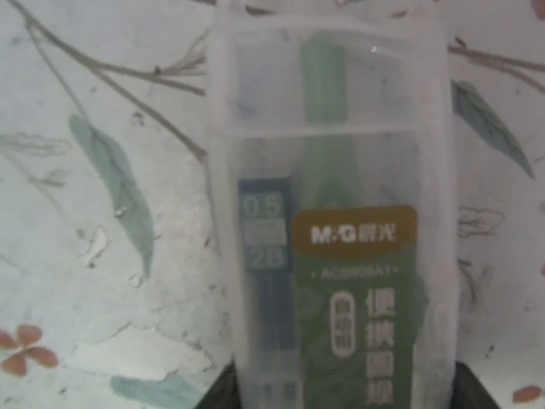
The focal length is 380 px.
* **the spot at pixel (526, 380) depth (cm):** 8.9
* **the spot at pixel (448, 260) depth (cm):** 8.0
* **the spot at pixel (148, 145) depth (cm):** 8.1
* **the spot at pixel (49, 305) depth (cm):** 9.7
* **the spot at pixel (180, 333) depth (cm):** 9.6
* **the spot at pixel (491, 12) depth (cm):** 6.3
